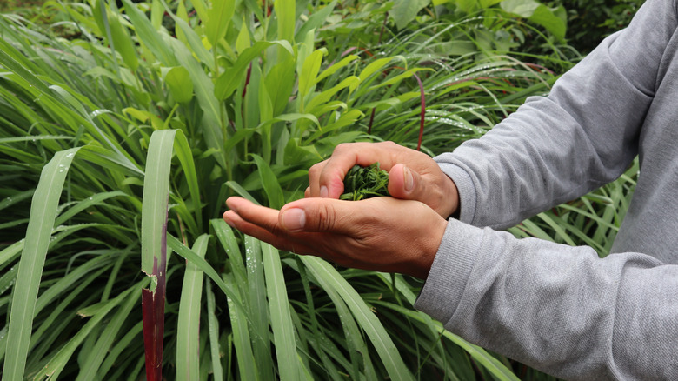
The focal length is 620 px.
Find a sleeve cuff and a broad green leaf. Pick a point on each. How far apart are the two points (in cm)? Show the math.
Sleeve cuff: pixel (450, 270), depth ≈ 49.2 cm
Broad green leaf: pixel (156, 197), depth ≈ 50.7 cm
Gap across the image ≈ 24.6 cm
Depth gap = 50.7 - 49.2 = 1.5 cm
Total distance = √(gap across the image² + depth gap²) = √(24.6² + 1.5²) = 24.6 cm
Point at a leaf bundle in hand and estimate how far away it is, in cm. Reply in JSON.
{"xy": [365, 183], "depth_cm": 59.7}
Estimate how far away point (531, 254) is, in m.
0.501
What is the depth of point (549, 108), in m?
0.717
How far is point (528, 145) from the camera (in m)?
0.679
